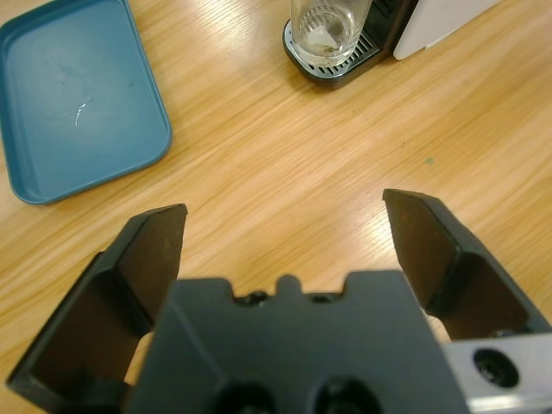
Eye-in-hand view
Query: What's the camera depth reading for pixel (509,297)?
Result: about 0.062 m
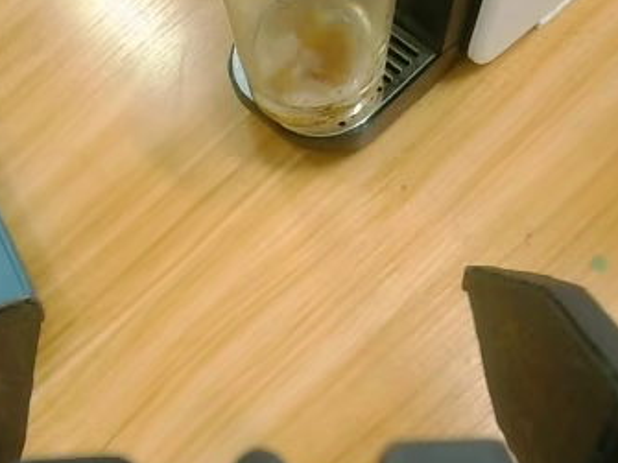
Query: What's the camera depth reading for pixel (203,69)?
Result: about 0.319 m
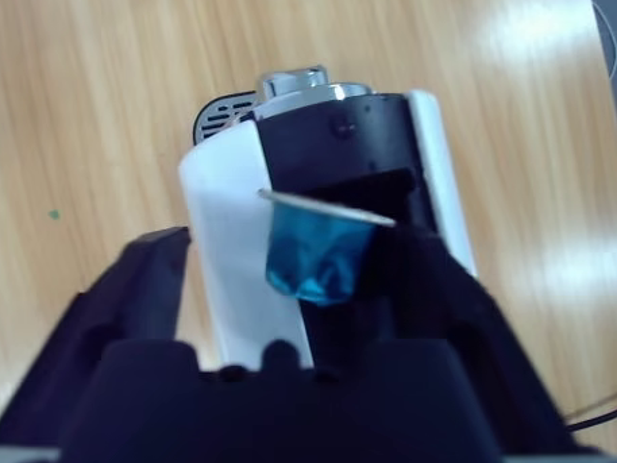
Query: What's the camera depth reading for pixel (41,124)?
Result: about 0.297 m
